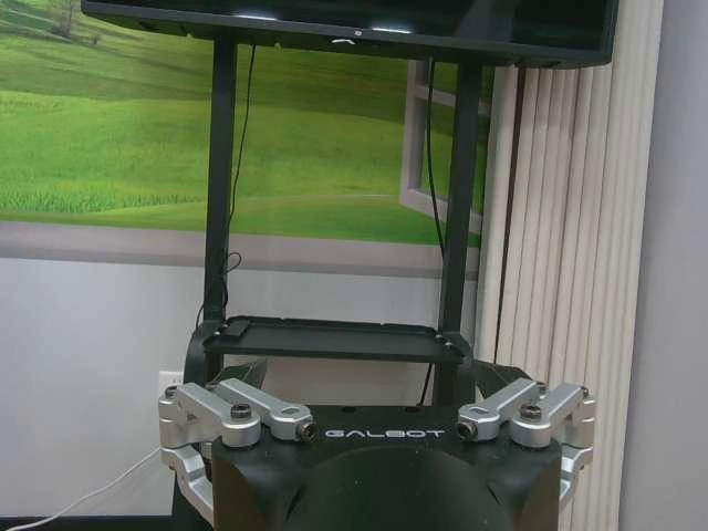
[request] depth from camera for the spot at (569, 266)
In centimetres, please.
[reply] About 96.6 centimetres.
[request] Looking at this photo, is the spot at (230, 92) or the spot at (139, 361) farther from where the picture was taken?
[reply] The spot at (139, 361).
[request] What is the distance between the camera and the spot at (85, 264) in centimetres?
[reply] About 100.0 centimetres.
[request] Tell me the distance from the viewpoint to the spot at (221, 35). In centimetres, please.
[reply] About 80.8 centimetres.
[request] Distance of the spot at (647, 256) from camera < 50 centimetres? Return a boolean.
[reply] False
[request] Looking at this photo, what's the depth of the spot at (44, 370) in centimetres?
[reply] About 101.4 centimetres.
